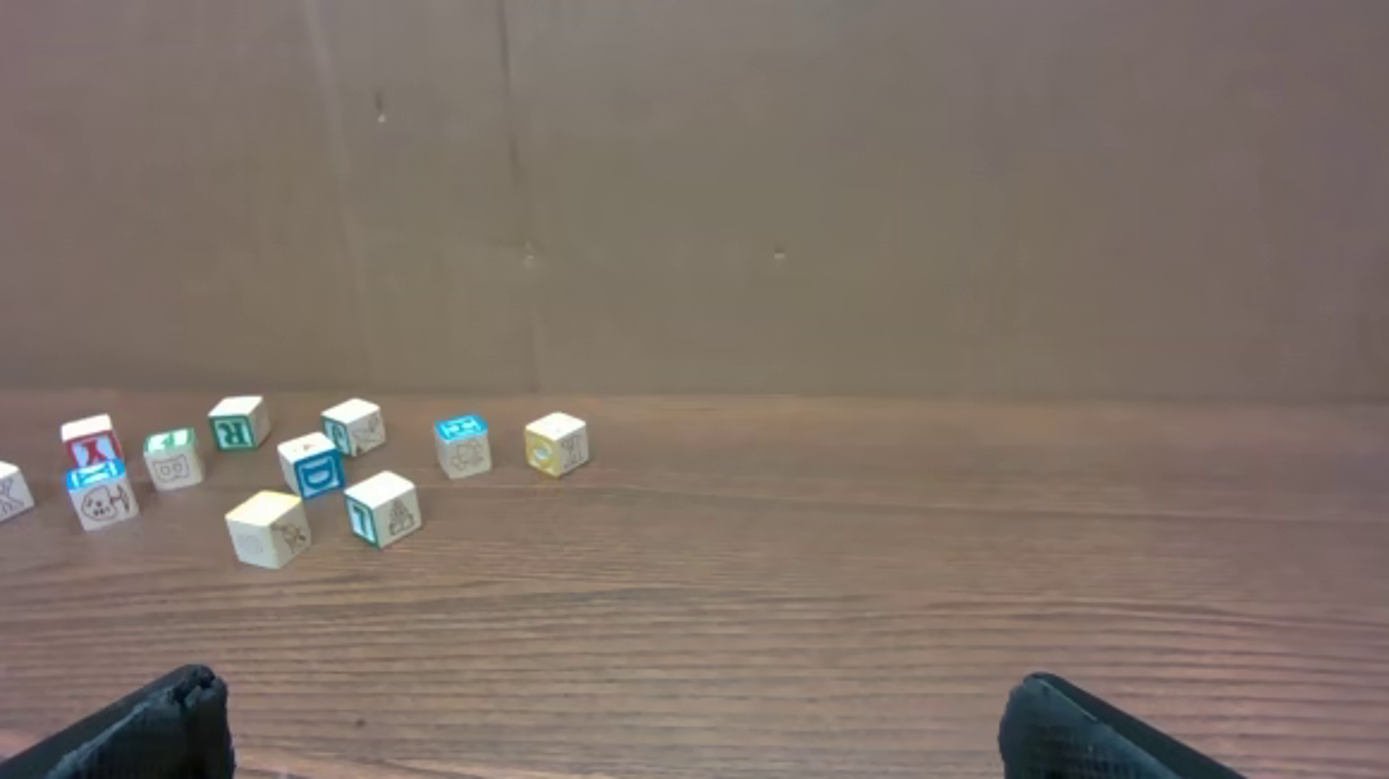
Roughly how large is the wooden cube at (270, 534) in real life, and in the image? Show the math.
Physical span: about 4.3 cm
Opposite edges: (258, 495), (281, 565)
Span in the image = sqrt((281 - 258)^2 + (565 - 495)^2) = 74 px
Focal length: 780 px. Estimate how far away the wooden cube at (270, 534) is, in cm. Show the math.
Depth = focal length * physical span / span in the image = 780 * 4.3 / 74 = 45.3 cm
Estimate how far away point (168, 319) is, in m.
0.68
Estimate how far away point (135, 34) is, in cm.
58.1
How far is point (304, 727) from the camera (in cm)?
33.4
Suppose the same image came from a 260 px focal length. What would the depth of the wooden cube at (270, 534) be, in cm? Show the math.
Depth = focal length * physical span / span in the image = 260 * 4.3 / 74 = 15.1 cm
